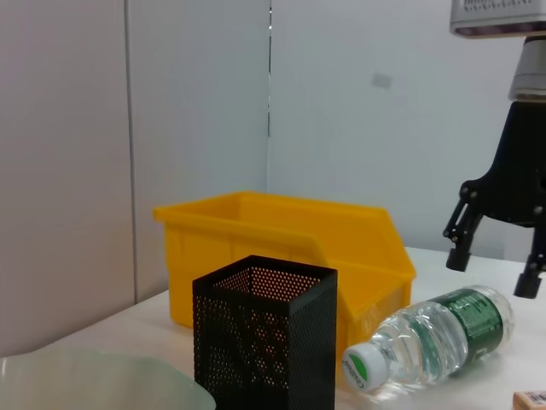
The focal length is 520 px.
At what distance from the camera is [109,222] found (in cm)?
54.1

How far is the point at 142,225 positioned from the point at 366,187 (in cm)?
40.7

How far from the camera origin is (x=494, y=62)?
0.76 m

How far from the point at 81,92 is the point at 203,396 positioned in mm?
317

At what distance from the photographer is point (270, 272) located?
381mm

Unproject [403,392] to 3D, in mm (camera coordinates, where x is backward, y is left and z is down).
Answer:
(-404, -105, 143)

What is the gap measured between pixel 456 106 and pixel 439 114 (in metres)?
0.03

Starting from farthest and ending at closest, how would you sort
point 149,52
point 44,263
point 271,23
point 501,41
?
1. point 271,23
2. point 501,41
3. point 149,52
4. point 44,263

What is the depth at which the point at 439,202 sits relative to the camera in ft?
2.68

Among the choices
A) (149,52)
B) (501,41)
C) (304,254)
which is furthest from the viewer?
(501,41)

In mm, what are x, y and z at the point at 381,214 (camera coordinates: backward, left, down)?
(-502, -111, 8)

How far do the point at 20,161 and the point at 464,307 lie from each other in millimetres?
385

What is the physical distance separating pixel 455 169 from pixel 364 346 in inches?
19.75

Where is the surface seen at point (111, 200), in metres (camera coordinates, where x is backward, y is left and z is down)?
(-0.540, 0.161, -0.007)

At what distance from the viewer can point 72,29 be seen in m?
0.47

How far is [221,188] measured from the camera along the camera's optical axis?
0.76 meters

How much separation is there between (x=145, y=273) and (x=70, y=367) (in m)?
0.26

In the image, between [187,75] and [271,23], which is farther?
[271,23]

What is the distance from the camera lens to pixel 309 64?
0.85 metres

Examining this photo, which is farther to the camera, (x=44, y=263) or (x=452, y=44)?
(x=452, y=44)

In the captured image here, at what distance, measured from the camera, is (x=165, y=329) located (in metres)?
0.52

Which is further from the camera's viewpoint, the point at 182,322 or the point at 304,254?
the point at 182,322

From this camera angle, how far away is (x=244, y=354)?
315mm
